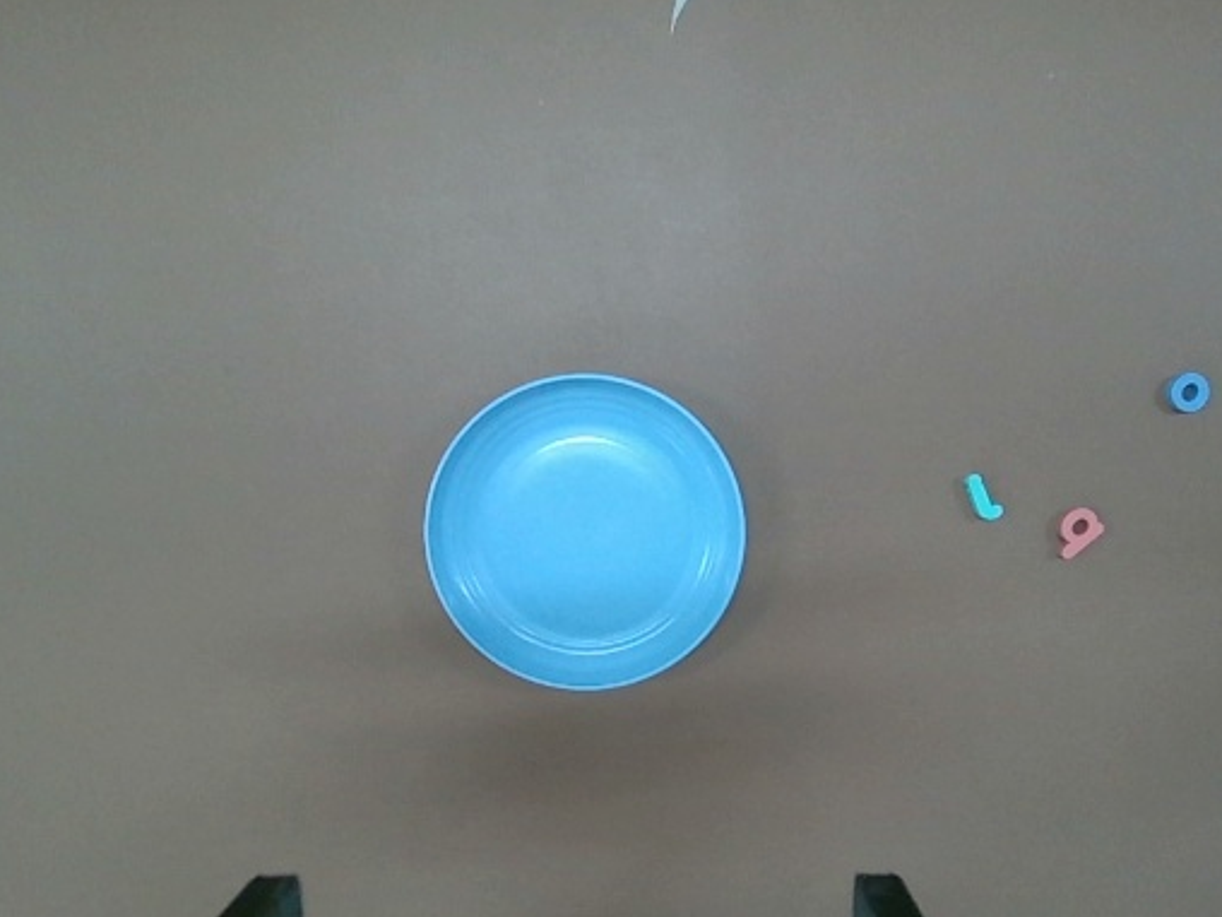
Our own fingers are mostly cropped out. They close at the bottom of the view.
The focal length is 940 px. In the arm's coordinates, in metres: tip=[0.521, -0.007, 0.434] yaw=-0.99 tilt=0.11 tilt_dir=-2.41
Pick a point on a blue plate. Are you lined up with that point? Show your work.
Blue plate: at (583, 533)
Where the gripper would land: (612, 506)
Gap right in the image: about -0.018 m
Gap up in the image: about -0.017 m
Image right, in the arm's axes = (cos(yaw), sin(yaw)) = (cos(-0.99), sin(-0.99)) = (0.549, -0.836)
Image up, in the arm's axes = (-sin(yaw), cos(yaw)) = (0.836, 0.549)
Move = gap right * image right + gap up * image up = -0.018 * (0.549, -0.836) + (-0.017) * (0.836, 0.549) = (-0.024, 0.006) m
Goal = tip + move = (0.521, -0.007) + (-0.024, 0.006) = (0.497, -0.001) m
Length of the move = sqrt((-0.024)^2 + 0.006^2) = 0.025 m
Lined up (within 0.02 m)? 0.025 >= 0.02, so no
